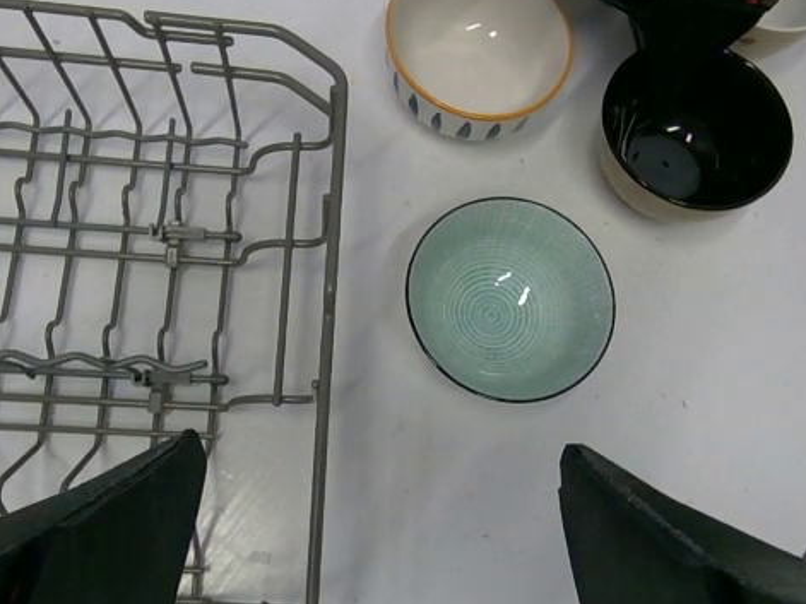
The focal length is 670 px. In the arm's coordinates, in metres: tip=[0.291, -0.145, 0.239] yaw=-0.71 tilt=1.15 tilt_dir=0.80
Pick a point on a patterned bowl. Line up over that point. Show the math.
Patterned bowl: at (480, 38)
Spot straight below the gripper: (347, 515)
Error right in the picture ≈ 0.076 m
Error up in the picture ≈ 0.308 m
Picture right, in the arm's axes = (cos(yaw), sin(yaw)) = (cos(-0.71), sin(-0.71)) = (0.758, -0.652)
Picture up, in the arm's axes = (-sin(yaw), cos(yaw)) = (0.652, 0.758)
Move = error right × picture right + error up × picture up = 0.076 × (0.758, -0.652) + 0.308 × (0.652, 0.758) = (0.258, 0.184) m
Target = tip + move = (0.291, -0.145) + (0.258, 0.184) = (0.549, 0.039) m
Length of the move = √(0.258² + 0.184²) = 0.317 m
Lined up already (within 0.02 m)? 0.317 ≥ 0.02, so no
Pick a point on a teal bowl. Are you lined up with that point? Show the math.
Teal bowl: at (509, 291)
Spot straight below the gripper: (347, 515)
Error right in the picture ≈ 0.089 m
Error up in the picture ≈ 0.129 m
Picture right, in the arm's axes = (cos(yaw), sin(yaw)) = (cos(-0.71), sin(-0.71)) = (0.758, -0.652)
Picture up, in the arm's axes = (-sin(yaw), cos(yaw)) = (0.652, 0.758)
Move = error right × picture right + error up × picture up = 0.089 × (0.758, -0.652) + 0.129 × (0.652, 0.758) = (0.152, 0.040) m
Target = tip + move = (0.291, -0.145) + (0.152, 0.040) = (0.443, -0.105) m
Length of the move = √(0.152² + 0.040²) = 0.157 m
Lined up (within 0.02 m)? 0.157 ≥ 0.02, so no
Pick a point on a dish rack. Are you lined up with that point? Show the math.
Dish rack: at (84, 175)
Spot straight below the gripper: (347, 515)
Error right in the picture ≈ -0.161 m
Error up in the picture ≈ 0.192 m
Picture right, in the arm's axes = (cos(yaw), sin(yaw)) = (cos(-0.71), sin(-0.71)) = (0.758, -0.652)
Picture up, in the arm's axes = (-sin(yaw), cos(yaw)) = (0.652, 0.758)
Move = error right × picture right + error up × picture up = -0.161 × (0.758, -0.652) + 0.192 × (0.652, 0.758) = (0.003, 0.251) m
Target = tip + move = (0.291, -0.145) + (0.003, 0.251) = (0.294, 0.106) m
Length of the move = √(0.003² + 0.251²) = 0.251 m
Lined up (within 0.02 m)? 0.251 ≥ 0.02, so no
